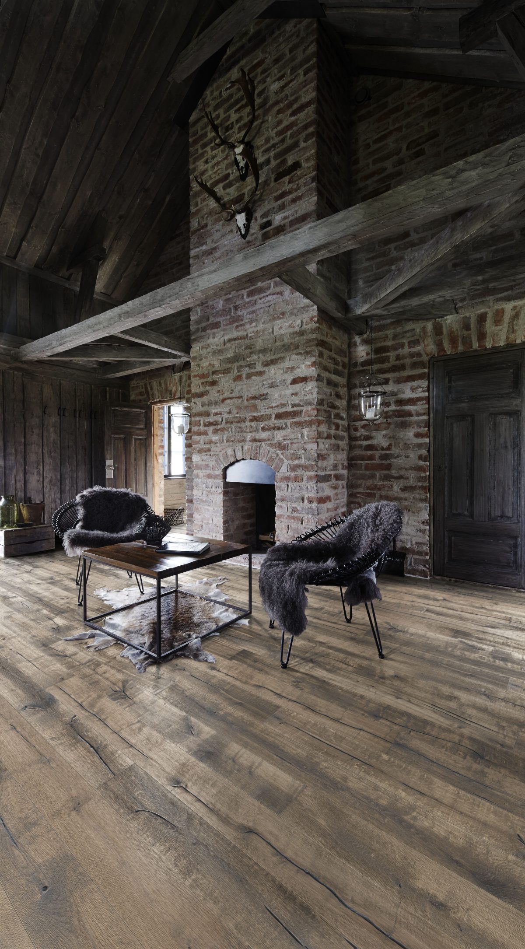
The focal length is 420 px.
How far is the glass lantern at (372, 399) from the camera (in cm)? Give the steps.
Edge pixels: (372, 371), (368, 420)
True size ~ 41.6 cm
Apparent size = sqrt((372 - 368)**2 + (420 - 371)**2) = 49 px
Depth = focal length * true size / apparent size = 420 * 41.6 / 49 = 356.6 cm
